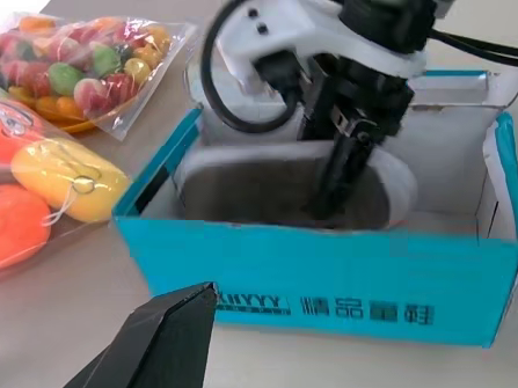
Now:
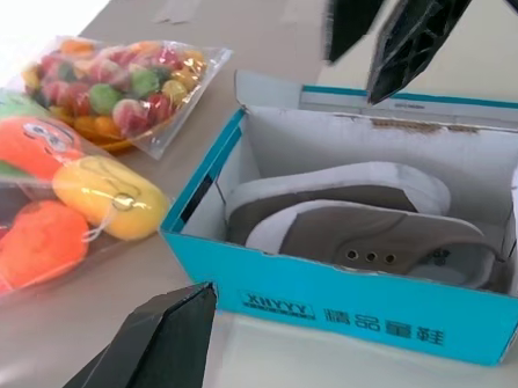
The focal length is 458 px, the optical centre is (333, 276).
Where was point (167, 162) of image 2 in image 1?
[130, 143]
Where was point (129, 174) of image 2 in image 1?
[90, 156]
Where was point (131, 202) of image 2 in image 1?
[92, 183]
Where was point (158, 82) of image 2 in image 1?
[119, 60]
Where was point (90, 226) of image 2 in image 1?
[51, 209]
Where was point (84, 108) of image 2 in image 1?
[43, 88]
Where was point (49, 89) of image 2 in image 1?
[7, 69]
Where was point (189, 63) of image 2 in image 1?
[151, 40]
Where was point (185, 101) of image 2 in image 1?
[149, 78]
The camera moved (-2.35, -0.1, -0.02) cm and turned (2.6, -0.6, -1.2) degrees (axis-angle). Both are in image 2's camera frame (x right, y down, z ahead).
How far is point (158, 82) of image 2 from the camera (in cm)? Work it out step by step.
Same point in image 1: (119, 60)
Lens distortion: small
Without the rotation = (119, 60) rotated by (-2.6, 0.6, 1.2) degrees = (133, 82)
Shift in x = 133 - 158 = -25 px
Pixels from centre = 133 - 333 = -200 px
Depth = (focal length * move right - pixels from centre * move ahead) / shift = (458 * (-2.35) - (-200) * (-0.02)) / (-25) = (-1076.3 - 4) / (-25) = -1080.3 / (-25) = 43.2 cm
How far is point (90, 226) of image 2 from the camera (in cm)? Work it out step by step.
Same point in image 1: (51, 209)
Lens distortion: small
Without the rotation = (51, 209) rotated by (-2.6, 0.6, 1.2) degrees = (60, 225)
Shift in x = 60 - 90 = -30 px
Pixels from centre = 60 - 333 = -273 px
Depth = (focal length * move right - pixels from centre * move ahead) / shift = (458 * (-2.35) - (-273) * (-0.02)) / (-30) = (-1076.3 - 5.46) / (-30) = -1081.76 / (-30) = 36.1 cm
